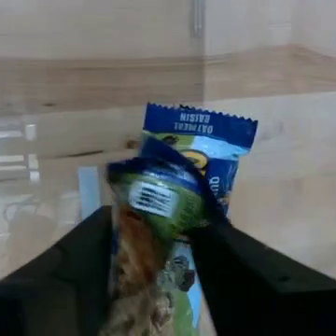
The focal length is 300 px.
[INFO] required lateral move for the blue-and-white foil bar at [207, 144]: Right.
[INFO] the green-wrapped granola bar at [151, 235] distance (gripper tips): 1.0in.
